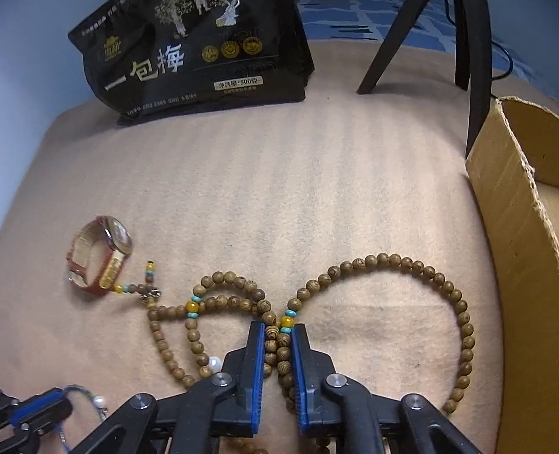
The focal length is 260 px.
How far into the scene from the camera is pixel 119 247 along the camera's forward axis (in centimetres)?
15.4

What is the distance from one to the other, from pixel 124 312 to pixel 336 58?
0.318 metres

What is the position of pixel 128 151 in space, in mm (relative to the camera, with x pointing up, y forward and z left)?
(84, 232, 156)

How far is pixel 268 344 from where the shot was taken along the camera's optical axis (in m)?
0.113

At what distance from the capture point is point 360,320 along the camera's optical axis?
0.114 m

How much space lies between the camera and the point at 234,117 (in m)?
0.216

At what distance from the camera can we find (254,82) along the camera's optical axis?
0.204 meters

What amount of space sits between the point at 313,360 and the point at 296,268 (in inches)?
2.21

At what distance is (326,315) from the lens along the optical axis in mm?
119

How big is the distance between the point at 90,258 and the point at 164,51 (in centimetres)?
20.3

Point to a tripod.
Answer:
(474, 52)

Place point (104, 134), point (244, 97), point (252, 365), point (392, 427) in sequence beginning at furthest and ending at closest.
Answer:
1. point (104, 134)
2. point (244, 97)
3. point (252, 365)
4. point (392, 427)

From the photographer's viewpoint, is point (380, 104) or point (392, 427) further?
point (380, 104)

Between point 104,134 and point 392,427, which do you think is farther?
point 104,134

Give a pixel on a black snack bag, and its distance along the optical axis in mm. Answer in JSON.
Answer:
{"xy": [195, 44], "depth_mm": 184}

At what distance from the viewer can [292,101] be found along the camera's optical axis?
0.700 ft

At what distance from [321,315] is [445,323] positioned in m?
0.065

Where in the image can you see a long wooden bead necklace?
[461,306]

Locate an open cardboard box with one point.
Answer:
(524, 264)

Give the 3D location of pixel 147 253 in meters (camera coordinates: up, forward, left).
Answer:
(-0.016, 0.159, 0.089)

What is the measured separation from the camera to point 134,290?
14.0 centimetres
